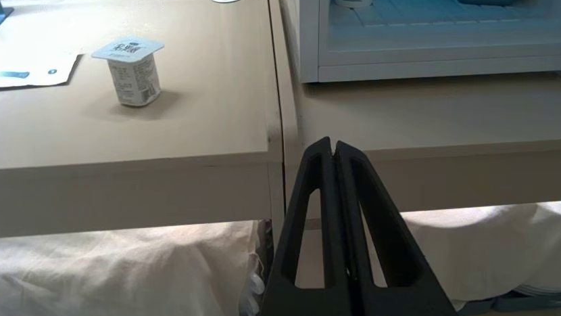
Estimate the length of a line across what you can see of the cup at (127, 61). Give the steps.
True size ≈ 7.9 cm
Endpoints: (127, 37), (127, 106)
Size in pixels = 106 - 37 = 69 px
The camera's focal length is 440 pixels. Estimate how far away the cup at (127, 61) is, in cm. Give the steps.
Distance from the camera = focal length × true size / size in pixels = 440 × 7.9 / 69 = 50.4 cm
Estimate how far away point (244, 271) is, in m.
0.759
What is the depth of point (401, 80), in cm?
55.8
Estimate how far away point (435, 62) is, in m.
0.530
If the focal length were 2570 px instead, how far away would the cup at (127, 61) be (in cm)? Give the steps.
Distance from the camera = focal length × true size / size in pixels = 2570 × 7.9 / 69 = 294.2 cm
